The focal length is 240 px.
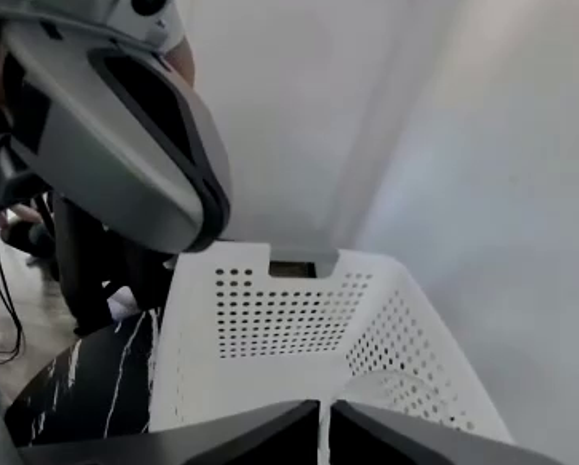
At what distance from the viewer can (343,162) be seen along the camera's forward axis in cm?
134.4

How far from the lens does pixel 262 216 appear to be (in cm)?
151.8

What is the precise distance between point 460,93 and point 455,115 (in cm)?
6.6

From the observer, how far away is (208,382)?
304mm

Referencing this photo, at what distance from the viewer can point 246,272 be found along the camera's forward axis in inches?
10.32

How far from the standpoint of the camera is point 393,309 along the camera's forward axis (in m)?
0.28

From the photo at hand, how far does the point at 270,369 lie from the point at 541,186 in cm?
54.0

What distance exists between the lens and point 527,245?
28.4cm

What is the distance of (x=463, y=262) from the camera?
1.375 feet

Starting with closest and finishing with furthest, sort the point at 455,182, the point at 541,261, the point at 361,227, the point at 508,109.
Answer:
1. the point at 541,261
2. the point at 508,109
3. the point at 455,182
4. the point at 361,227

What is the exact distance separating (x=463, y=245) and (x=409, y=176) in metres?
0.34

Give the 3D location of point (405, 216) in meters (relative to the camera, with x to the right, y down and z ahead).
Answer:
(0.344, -0.058, 0.675)

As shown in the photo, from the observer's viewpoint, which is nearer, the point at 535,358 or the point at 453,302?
the point at 535,358

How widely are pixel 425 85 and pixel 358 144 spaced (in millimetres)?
525

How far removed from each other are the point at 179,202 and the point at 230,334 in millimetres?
283

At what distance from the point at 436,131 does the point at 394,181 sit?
0.22m

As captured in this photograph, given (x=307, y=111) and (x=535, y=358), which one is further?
(x=307, y=111)

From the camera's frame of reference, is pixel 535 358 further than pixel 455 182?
No

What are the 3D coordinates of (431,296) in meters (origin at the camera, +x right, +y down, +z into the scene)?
(0.333, 0.141, 0.490)

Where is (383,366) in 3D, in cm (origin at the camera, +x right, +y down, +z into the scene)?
(12.4, 17.8, 27.3)

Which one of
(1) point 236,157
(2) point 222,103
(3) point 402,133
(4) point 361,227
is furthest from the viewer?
(1) point 236,157

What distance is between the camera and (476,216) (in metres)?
0.41

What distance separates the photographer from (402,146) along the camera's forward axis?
77.4 centimetres
